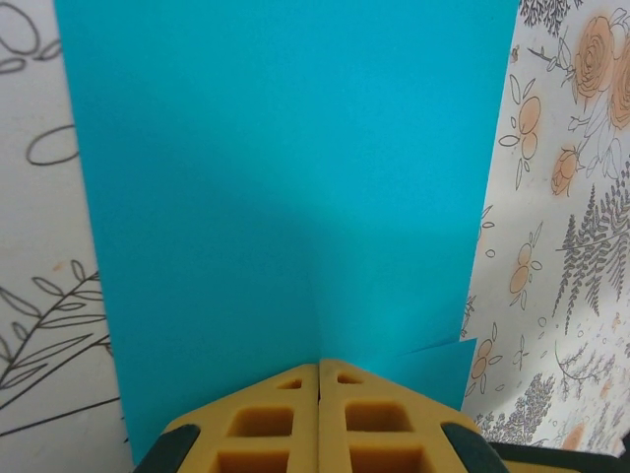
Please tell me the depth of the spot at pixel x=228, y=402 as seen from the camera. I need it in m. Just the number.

0.071

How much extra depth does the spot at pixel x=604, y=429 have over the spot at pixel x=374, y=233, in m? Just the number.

0.219

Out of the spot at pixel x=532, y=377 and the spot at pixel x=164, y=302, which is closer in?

spot at pixel x=164, y=302

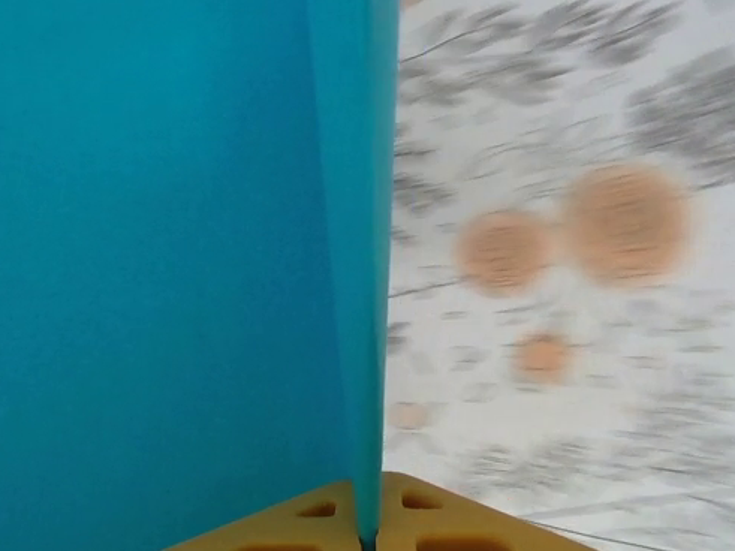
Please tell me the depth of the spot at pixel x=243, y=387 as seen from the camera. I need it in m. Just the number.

0.124

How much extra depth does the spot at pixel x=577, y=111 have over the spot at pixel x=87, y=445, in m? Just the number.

0.077

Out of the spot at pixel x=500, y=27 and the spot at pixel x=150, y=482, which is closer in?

spot at pixel x=150, y=482

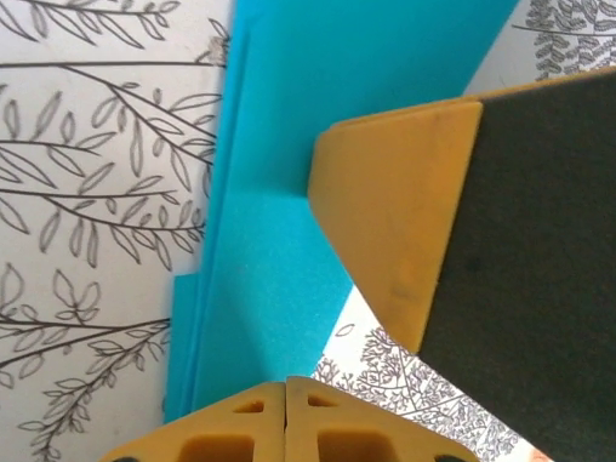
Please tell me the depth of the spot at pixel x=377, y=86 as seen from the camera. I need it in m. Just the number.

0.101

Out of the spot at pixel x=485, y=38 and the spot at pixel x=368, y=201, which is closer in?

spot at pixel x=368, y=201

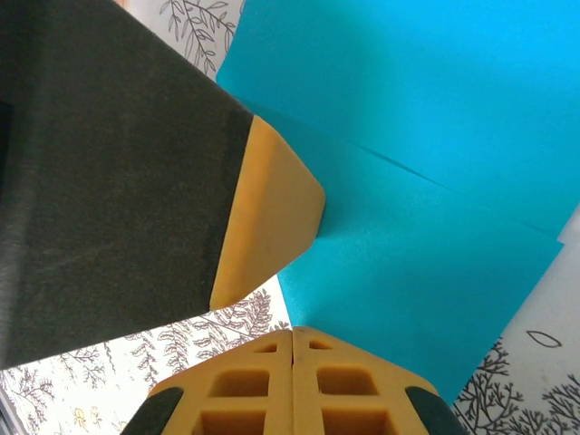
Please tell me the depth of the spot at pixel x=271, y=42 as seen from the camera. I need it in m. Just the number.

0.102

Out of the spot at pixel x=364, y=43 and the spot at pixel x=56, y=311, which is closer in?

spot at pixel x=56, y=311

